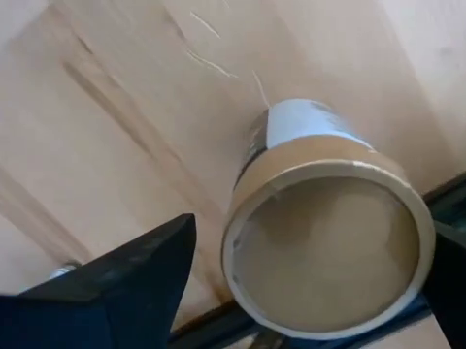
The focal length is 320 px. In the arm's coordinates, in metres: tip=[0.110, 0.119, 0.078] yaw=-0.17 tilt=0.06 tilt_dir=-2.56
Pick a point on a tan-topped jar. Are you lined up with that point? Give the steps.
Tan-topped jar: pixel (324, 246)
Going straight down, the gripper lands at: (305, 228)
Gap right in the image ≈ 0.005 m
Gap up in the image ≈ 0.008 m (measured in the arm's xy plane; from this camera angle, the point appears below the landing spot)
Image right, in the arm's axes = (cos(yaw), sin(yaw)) = (cos(-0.17), sin(-0.17)) = (0.986, -0.169)
Image up, in the arm's axes = (-sin(yaw), cos(yaw)) = (0.169, 0.986)
Move = gap right * image right + gap up * image up = 0.005 * (0.986, -0.169) + 0.008 * (0.169, 0.986) = (0.006, 0.007) m
Target = tip + move = (0.110, 0.119) + (0.006, 0.007) = (0.116, 0.126) m
Distance to move = sqrt(0.006^2 + 0.007^2) = 0.009 m
Lined up (within 0.02 m)? 0.009 < 0.02, so yes
